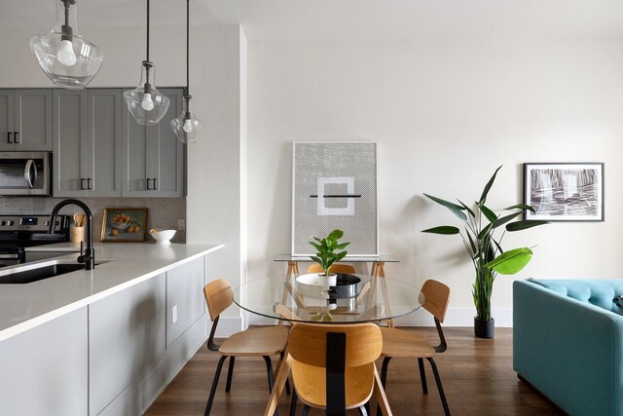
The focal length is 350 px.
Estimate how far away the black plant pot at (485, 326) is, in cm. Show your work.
Edge pixels: (484, 318), (484, 339)
Actual span ≈ 20.4 cm
Apparent span = 339 - 318 = 21 px
Distance from the camera = focal length * actual span / apparent span = 350 * 20.4 / 21 = 340.0 cm
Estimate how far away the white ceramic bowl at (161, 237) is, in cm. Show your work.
Edge pixels: (149, 231), (176, 232)
Actual span ≈ 26.6 cm
Apparent span = sqrt((176 - 149)^2 + (232 - 231)^2) = 27 px
Distance from the camera = focal length * actual span / apparent span = 350 * 26.6 / 27 = 344.8 cm
